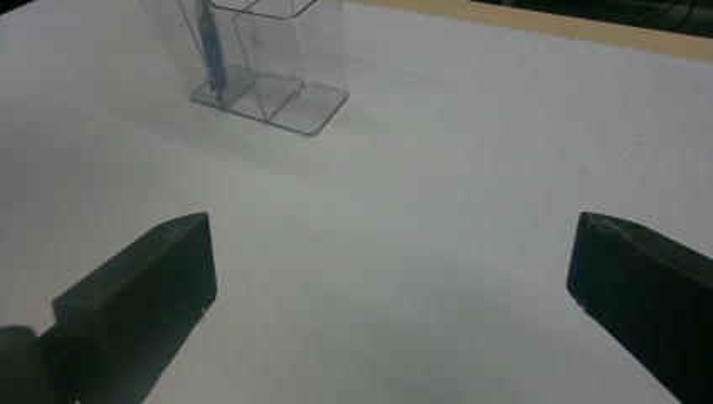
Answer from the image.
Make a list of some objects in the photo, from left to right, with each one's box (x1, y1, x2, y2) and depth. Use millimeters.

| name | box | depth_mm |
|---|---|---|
| clear plastic pen holder | [141, 0, 348, 135] | 223 |
| blue pen | [197, 0, 227, 108] | 232 |

